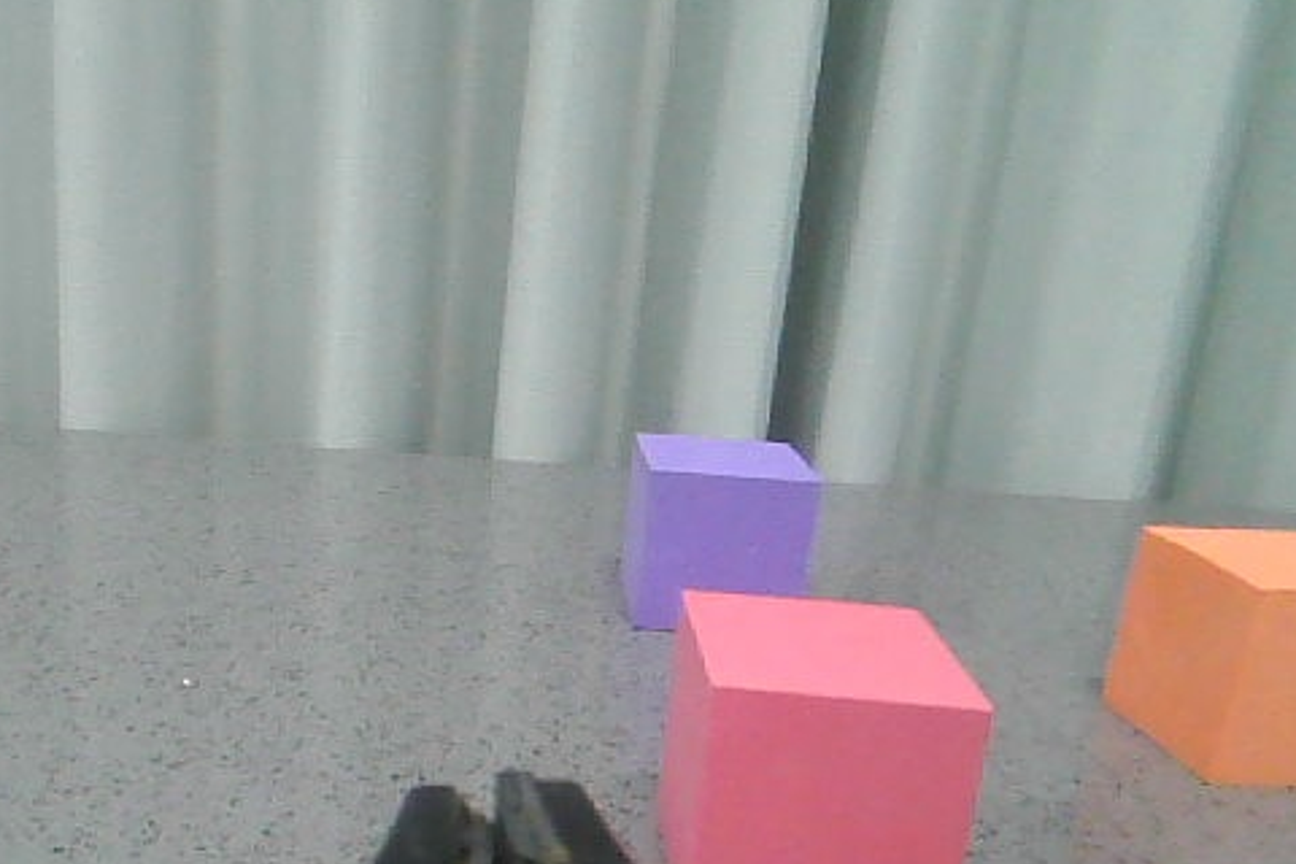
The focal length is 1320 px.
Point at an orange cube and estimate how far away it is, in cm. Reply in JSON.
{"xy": [1243, 654], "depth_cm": 38.3}
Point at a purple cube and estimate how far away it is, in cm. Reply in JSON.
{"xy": [716, 530], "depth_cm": 47.0}
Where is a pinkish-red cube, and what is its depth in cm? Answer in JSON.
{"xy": [816, 765], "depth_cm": 28.5}
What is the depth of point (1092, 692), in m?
0.454
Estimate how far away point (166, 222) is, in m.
0.684
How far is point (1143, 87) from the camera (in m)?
0.663
